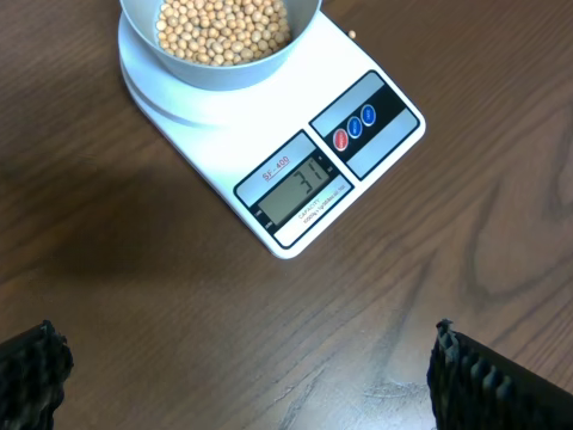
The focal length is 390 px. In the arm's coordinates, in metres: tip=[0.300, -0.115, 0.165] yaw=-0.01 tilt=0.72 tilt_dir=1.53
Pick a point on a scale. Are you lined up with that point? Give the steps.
Scale: at (346, 179)
Spot straight below the gripper: (241, 330)
Error right in the image ≈ 0.071 m
Error up in the image ≈ 0.103 m
Image right, in the arm's axes = (cos(yaw), sin(yaw)) = (cos(-0.01), sin(-0.01)) = (1.000, -0.010)
Image up, in the arm's axes = (-sin(yaw), cos(yaw)) = (0.010, 1.000)
Move = error right * image right + error up * image up = 0.071 * (1.000, -0.010) + 0.103 * (0.010, 1.000) = (0.072, 0.102) m
New position = tip + move = (0.300, -0.115) + (0.072, 0.102) = (0.372, -0.013) m
Distance to move = sqrt(0.072^2 + 0.102^2) = 0.125 m
Lined up (within 0.02 m)? 0.125 >= 0.02, so no
